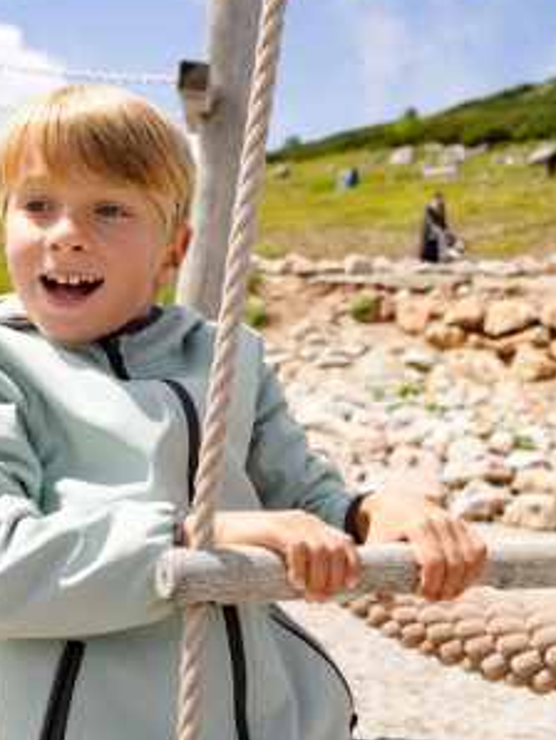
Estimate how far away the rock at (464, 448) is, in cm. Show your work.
Endpoints: (446, 449), (487, 447)
Physical size ≈ 33.1 cm
Apparent size = √((487 − 446)² + (449 − 447)²) = 41 px
Focal length ≈ 980 px
Depth = focal length × physical size ÷ apparent size = 980 × 33.1 ÷ 41 = 791.2 cm
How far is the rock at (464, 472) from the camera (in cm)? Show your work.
Endpoints: (441, 476), (488, 470)
Physical size ≈ 36.5 cm
Apparent size = √((488 − 441)² + (476 − 470)²) = 47 px
Depth = focal length × physical size ÷ apparent size = 980 × 36.5 ÷ 47 = 761.1 cm
